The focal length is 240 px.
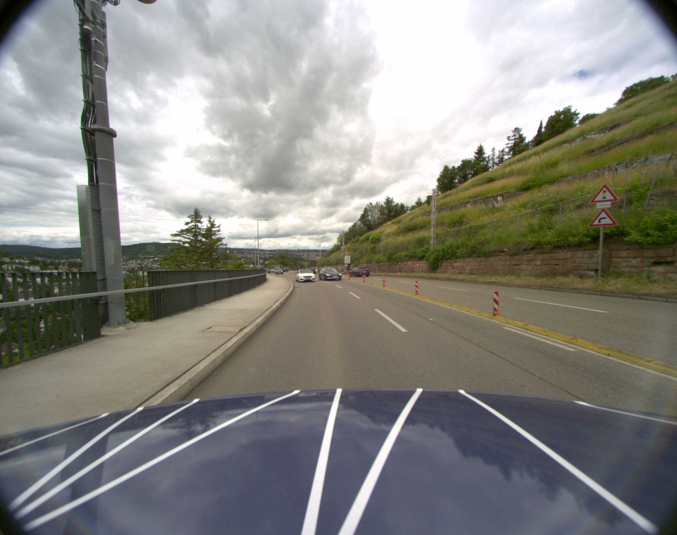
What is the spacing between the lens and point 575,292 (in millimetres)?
10196

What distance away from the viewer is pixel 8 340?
337 centimetres

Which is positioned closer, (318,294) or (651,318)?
(651,318)

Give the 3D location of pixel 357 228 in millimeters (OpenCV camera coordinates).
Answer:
(5456, -12845, 72758)

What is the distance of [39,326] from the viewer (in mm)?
3683

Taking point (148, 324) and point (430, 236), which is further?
point (430, 236)

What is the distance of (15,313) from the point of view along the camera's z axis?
3.43 m

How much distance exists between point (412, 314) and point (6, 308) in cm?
844

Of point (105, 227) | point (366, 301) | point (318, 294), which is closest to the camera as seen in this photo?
point (105, 227)

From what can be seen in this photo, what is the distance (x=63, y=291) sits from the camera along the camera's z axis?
13.3ft

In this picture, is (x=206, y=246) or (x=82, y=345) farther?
(x=206, y=246)

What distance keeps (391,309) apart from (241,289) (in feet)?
28.8

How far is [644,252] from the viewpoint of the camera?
9013mm

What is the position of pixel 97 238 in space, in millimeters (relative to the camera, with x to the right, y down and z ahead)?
(-5098, -673, 4990)

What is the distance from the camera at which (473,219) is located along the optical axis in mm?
26527

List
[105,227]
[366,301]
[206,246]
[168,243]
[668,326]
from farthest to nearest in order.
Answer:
[206,246]
[168,243]
[366,301]
[668,326]
[105,227]

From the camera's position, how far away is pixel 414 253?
26979 mm

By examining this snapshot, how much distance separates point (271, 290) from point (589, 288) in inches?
644

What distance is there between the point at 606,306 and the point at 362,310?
8042mm

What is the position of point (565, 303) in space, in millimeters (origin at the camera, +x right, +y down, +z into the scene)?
(8181, 1214, 8627)

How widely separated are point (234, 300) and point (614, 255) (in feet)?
54.4

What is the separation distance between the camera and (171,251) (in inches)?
1153

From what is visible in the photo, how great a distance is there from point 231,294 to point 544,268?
16054mm
